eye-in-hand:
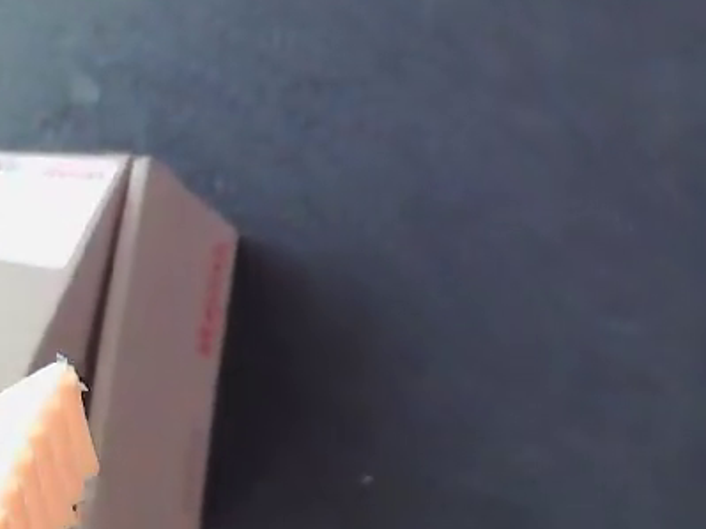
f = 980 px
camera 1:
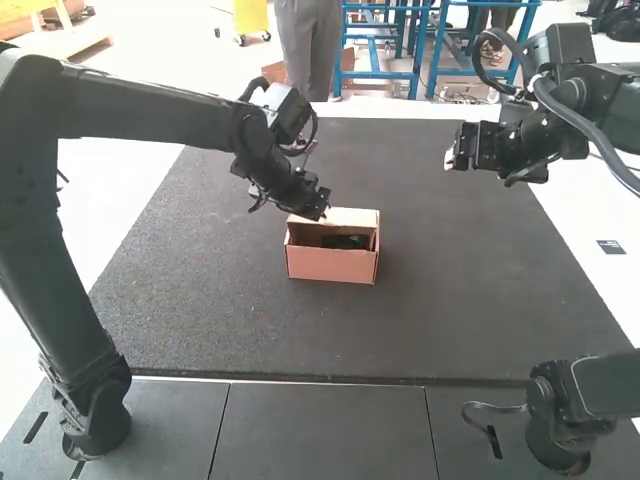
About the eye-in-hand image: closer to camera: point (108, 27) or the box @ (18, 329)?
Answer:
The box @ (18, 329).
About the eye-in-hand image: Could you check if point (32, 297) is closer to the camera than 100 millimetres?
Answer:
No.
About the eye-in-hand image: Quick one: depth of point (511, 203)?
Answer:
373 millimetres.
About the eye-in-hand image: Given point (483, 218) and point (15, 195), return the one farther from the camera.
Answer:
Point (483, 218).
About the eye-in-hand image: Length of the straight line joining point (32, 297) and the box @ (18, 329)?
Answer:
11 millimetres.
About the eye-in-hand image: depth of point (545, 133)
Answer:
377 millimetres.
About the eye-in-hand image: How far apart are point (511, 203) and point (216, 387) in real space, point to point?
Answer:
136 millimetres.
